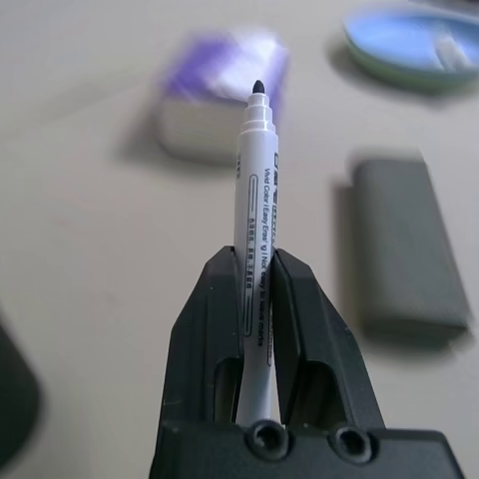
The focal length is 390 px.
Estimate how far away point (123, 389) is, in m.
0.206
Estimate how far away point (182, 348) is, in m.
0.083
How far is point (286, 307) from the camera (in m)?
0.097
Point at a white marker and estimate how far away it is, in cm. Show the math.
Pixel: (257, 160)
Opposite edges: (235, 253), (271, 254)
Apparent size = √((271 - 235)² + (254 - 253)²) = 36 px
Actual size ≈ 1.1 cm
Depth = focal length × actual size / apparent size = 390 × 1.1 / 36 = 11.9 cm
